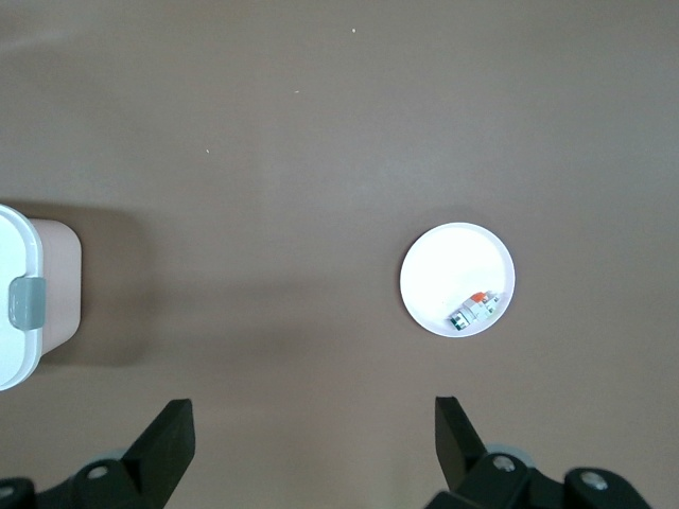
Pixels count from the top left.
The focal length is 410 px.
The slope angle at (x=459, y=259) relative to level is 2°.
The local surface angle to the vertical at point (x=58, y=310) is 11°.
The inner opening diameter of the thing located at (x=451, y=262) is 17 centimetres.
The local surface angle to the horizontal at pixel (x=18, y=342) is 4°.
